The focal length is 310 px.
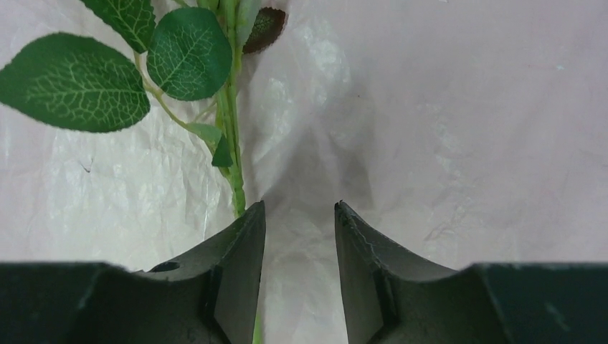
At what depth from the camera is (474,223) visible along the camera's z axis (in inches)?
6.25

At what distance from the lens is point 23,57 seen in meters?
0.078

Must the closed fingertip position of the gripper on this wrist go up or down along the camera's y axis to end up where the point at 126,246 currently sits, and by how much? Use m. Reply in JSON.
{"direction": "down", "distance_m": 0.019}

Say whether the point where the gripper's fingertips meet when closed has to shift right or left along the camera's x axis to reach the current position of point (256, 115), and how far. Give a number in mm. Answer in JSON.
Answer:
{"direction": "left", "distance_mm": 19}

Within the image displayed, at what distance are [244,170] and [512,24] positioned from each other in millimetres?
140

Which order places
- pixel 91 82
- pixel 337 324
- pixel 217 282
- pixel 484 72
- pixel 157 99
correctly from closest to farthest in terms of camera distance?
pixel 217 282, pixel 91 82, pixel 157 99, pixel 484 72, pixel 337 324

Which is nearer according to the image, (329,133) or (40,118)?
(40,118)

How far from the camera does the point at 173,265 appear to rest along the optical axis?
2.96 inches

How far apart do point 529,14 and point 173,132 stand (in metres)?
0.169

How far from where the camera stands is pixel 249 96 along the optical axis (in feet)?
0.454

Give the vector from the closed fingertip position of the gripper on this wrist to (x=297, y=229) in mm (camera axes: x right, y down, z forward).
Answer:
(-1, 11, 5)

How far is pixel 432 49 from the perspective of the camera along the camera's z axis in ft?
0.457

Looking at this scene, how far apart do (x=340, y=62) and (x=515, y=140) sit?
95mm

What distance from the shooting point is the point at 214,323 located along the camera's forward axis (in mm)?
62

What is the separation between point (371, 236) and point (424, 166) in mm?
69

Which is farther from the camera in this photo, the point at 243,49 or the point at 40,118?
the point at 243,49

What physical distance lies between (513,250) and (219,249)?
0.157 m

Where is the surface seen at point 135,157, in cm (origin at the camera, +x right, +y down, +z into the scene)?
(-7.6, -0.7, 14.0)

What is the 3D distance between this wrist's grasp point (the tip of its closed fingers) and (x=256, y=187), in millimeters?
23

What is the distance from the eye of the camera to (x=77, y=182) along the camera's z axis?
140 millimetres

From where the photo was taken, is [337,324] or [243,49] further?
[337,324]

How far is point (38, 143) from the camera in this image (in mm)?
135

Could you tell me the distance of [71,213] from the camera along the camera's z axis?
0.143m

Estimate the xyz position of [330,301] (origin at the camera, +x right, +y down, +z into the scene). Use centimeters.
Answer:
(1.5, 6.9, 16.5)

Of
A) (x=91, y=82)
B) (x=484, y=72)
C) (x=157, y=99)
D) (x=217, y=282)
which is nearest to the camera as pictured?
(x=217, y=282)

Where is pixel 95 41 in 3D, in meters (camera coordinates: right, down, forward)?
(-0.061, -0.038, 0.090)

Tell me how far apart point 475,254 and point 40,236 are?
0.707 ft
